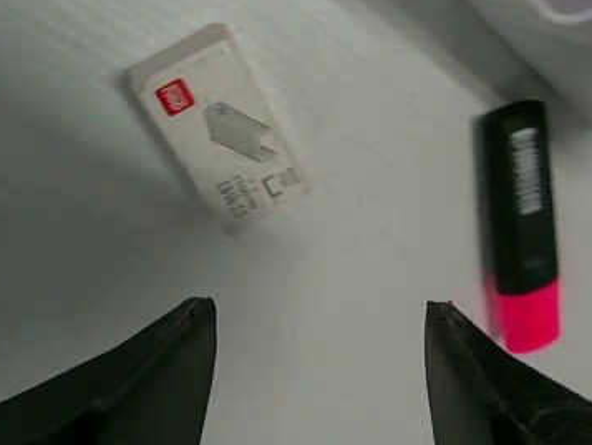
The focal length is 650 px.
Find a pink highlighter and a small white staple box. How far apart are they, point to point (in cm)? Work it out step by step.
Pink highlighter: at (521, 216), depth ≈ 23.8 cm
Small white staple box: at (196, 88), depth ≈ 17.5 cm
Difference across the image ≈ 11.0 cm
Depth difference = 23.8 - 17.5 = 6.3 cm
Straight-line distance = sqrt(difference across the image^2 + depth difference^2) = sqrt(11.0^2 + 6.3^2) = 12.7 cm
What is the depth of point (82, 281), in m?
0.206
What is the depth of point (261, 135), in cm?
18.7
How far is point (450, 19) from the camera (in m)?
0.208
